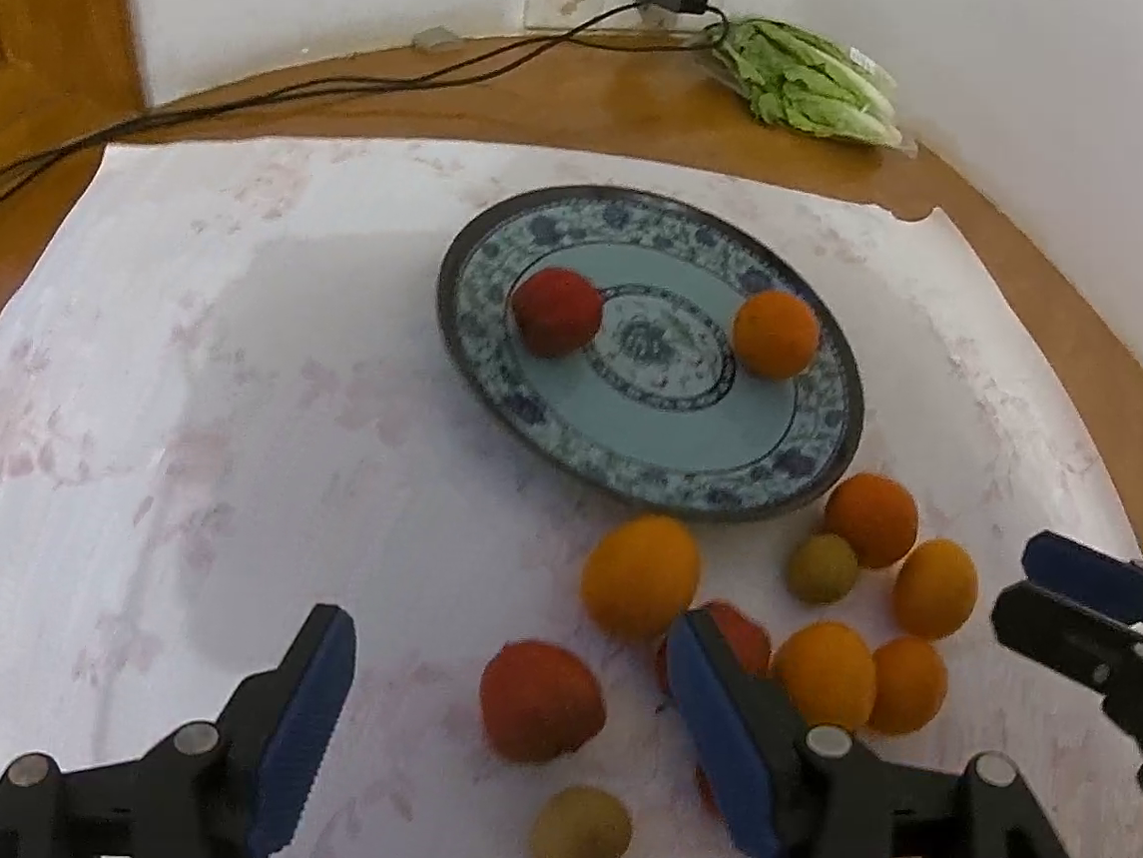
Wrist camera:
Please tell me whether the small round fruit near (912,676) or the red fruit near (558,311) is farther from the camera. The red fruit.
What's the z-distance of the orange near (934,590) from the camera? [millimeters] 169 millimeters.
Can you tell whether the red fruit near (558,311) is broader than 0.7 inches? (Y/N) Y.
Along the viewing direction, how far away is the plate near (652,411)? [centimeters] 21.6 centimeters.
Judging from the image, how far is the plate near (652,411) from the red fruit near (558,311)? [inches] 2.0 inches.
